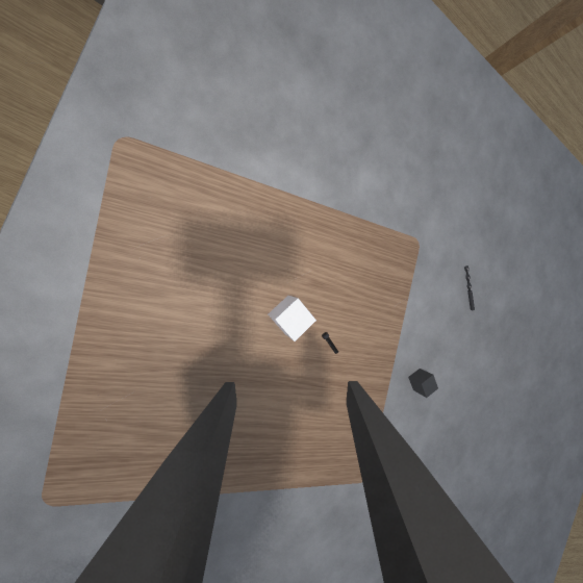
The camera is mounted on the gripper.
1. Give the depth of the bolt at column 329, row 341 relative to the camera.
Approx. 33.0 cm.
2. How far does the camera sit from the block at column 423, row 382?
Approx. 36.7 cm.
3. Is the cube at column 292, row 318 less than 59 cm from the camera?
Yep.
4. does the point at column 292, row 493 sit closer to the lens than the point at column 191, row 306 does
Nope.
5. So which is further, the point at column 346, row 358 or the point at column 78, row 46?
The point at column 78, row 46.
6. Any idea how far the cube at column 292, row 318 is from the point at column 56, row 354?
Approx. 22.9 cm.
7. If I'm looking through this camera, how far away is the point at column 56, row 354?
Approx. 24.2 cm.
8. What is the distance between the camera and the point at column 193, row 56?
Approx. 25.9 cm.
